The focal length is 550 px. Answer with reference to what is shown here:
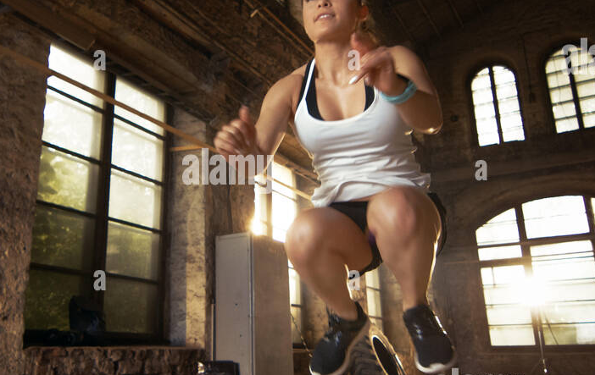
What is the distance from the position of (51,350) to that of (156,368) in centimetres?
107

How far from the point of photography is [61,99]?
4344mm

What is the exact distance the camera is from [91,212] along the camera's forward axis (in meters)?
4.45

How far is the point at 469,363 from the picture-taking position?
34.6ft

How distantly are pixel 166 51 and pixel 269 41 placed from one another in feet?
6.12

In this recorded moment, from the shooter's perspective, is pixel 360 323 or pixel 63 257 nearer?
pixel 360 323

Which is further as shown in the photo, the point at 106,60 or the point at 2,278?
the point at 106,60

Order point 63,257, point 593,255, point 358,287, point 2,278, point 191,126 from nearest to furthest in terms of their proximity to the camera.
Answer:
point 358,287 → point 2,278 → point 63,257 → point 191,126 → point 593,255

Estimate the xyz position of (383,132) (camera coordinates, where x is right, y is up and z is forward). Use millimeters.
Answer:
(193, 126, 1331)

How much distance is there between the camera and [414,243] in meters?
1.20

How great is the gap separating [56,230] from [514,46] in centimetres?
1031

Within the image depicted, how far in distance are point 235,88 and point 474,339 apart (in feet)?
23.1

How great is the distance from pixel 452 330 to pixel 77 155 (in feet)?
27.3

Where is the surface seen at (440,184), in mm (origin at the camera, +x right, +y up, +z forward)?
(2755, 48, 11389)

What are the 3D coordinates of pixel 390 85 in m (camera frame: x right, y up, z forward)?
(0.18, 0.20, 1.15)

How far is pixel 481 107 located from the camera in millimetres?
11833

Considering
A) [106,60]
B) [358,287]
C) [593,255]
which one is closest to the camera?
[358,287]

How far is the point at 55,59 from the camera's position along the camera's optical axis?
4385 millimetres

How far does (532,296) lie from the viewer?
10.6 meters

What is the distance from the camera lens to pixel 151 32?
197 inches

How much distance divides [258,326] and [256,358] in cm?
28

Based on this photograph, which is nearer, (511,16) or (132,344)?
(132,344)

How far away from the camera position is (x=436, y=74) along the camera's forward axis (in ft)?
39.5
